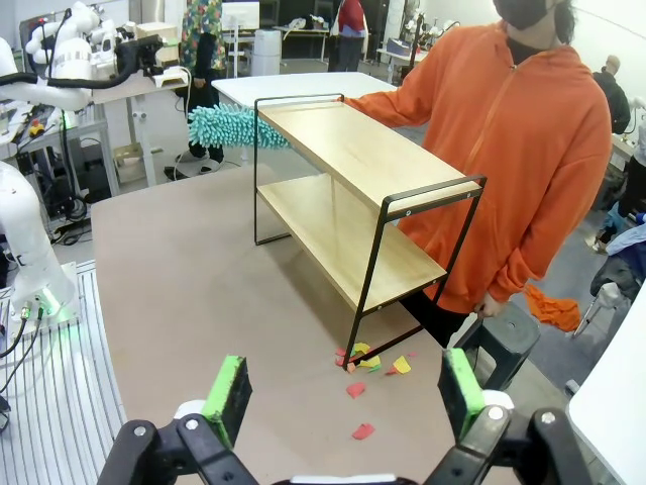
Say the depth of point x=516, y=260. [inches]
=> 26.5 in
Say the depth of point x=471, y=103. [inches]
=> 24.9 in
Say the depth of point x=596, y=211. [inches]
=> 126.0 in
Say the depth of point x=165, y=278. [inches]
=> 30.5 in
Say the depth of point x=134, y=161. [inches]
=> 104.4 in
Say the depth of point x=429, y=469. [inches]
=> 19.8 in
